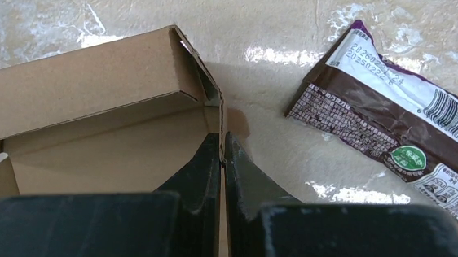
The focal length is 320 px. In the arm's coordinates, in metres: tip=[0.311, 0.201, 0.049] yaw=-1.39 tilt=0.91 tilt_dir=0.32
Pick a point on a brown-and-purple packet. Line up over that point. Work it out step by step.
Brown-and-purple packet: at (408, 124)
Spot straight below the gripper: (234, 134)
Offset right in the image ~ 0.085 m
Offset up in the image ~ 0.008 m
Image right, in the arm's axes = (cos(yaw), sin(yaw)) = (cos(-1.39), sin(-1.39)) = (0.180, -0.984)
Image up, in the arm's axes = (-sin(yaw), cos(yaw)) = (0.984, 0.180)
Move = offset right * image right + offset up * image up = 0.085 * (0.180, -0.984) + 0.008 * (0.984, 0.180) = (0.023, -0.082) m
Goal = tip + move = (0.311, 0.201) + (0.023, -0.082) = (0.334, 0.119) m
Distance to move = sqrt(0.023**2 + (-0.082)**2) = 0.085 m
Lined up before the move (within 0.02 m)? 0.085 >= 0.02, so no
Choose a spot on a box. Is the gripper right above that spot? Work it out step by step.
Box: at (124, 121)
Spot straight below the gripper: (234, 134)
Offset right in the image ~ -0.069 m
Offset up in the image ~ 0.007 m
Image right, in the arm's axes = (cos(yaw), sin(yaw)) = (cos(-1.39), sin(-1.39)) = (0.180, -0.984)
Image up, in the arm's axes = (-sin(yaw), cos(yaw)) = (0.984, 0.180)
Move = offset right * image right + offset up * image up = -0.069 * (0.180, -0.984) + 0.007 * (0.984, 0.180) = (-0.006, 0.069) m
Goal = tip + move = (0.311, 0.201) + (-0.006, 0.069) = (0.305, 0.270) m
Distance to move = sqrt((-0.006)**2 + 0.069**2) = 0.069 m
Lined up (within 0.02 m)? 0.069 >= 0.02, so no
